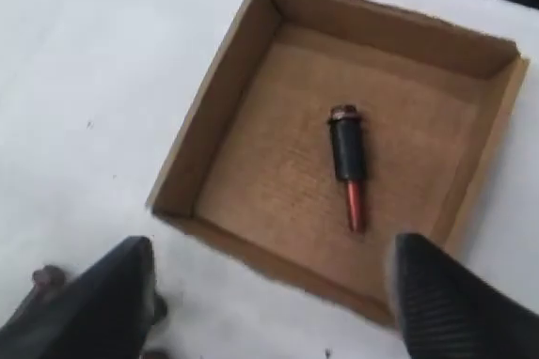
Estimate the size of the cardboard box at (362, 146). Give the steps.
Actual size ~ 15.8 cm
Edge pixels: (204, 79), (476, 196)
Size in the image = sqrt((476 - 204)**2 + (196 - 79)**2) = 296 px
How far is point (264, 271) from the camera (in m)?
0.254
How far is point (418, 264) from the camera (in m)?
0.105
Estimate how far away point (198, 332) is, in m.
0.275
